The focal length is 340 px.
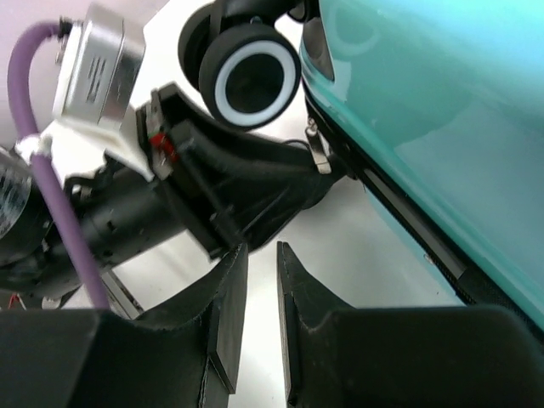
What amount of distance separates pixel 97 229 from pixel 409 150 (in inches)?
6.98

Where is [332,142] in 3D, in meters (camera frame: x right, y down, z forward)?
(0.036, -0.039, 0.206)

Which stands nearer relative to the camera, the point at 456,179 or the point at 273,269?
the point at 456,179

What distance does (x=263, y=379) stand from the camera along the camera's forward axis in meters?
0.28

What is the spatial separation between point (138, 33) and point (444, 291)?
0.881ft

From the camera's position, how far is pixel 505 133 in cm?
9.0

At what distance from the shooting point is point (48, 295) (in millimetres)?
211

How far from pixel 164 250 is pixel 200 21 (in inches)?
10.59

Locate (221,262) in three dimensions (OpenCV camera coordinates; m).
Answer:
(-0.018, 0.020, 0.118)

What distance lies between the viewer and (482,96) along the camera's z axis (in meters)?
0.09

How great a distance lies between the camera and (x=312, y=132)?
227mm

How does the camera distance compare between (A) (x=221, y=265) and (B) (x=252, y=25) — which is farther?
(B) (x=252, y=25)

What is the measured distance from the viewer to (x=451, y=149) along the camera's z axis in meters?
0.12

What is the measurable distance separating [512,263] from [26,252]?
0.741ft

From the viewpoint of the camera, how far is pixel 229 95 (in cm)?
16.4

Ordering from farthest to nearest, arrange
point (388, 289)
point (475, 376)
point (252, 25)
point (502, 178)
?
1. point (388, 289)
2. point (252, 25)
3. point (502, 178)
4. point (475, 376)

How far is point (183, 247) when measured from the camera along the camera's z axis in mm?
370

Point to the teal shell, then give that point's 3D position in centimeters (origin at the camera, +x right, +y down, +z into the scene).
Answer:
(442, 110), at (5.5, -3.1, 10.9)
